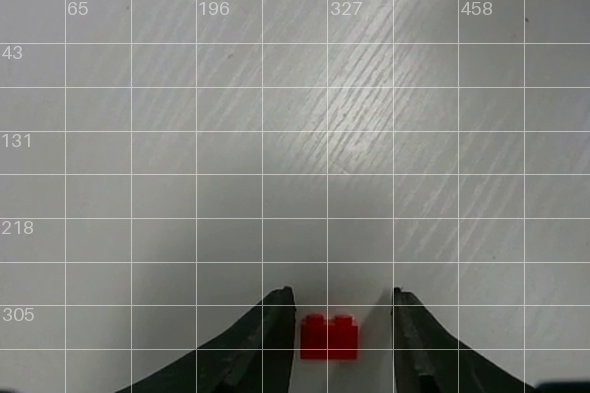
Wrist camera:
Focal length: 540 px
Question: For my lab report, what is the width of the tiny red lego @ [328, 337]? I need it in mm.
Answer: 15 mm

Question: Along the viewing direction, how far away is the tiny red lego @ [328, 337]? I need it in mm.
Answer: 144 mm

